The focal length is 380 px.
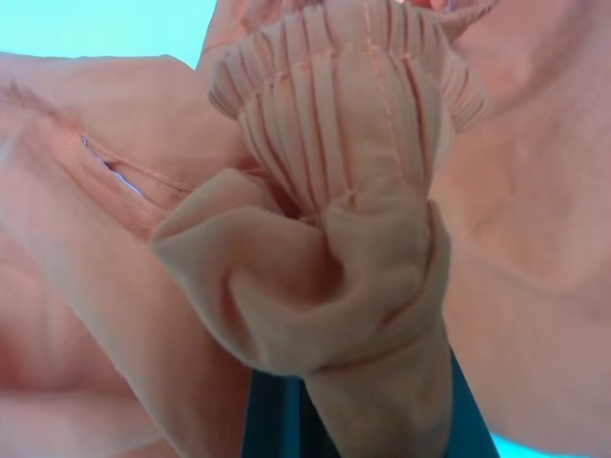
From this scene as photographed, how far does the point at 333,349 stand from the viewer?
71mm

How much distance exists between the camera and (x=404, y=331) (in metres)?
0.074

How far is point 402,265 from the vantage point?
76mm

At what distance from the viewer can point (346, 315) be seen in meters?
0.072

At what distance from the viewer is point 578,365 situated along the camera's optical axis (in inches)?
5.98

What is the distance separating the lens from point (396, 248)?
2.95 inches

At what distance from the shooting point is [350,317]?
7.2cm

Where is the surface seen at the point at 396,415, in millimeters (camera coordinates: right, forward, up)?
(17, 70, -35)

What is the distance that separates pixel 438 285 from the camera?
0.078 metres

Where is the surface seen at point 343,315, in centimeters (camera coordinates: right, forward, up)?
(0.7, 7.2, -1.6)

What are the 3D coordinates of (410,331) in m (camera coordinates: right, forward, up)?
(0.021, 0.075, -0.020)

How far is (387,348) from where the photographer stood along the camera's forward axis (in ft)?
0.242
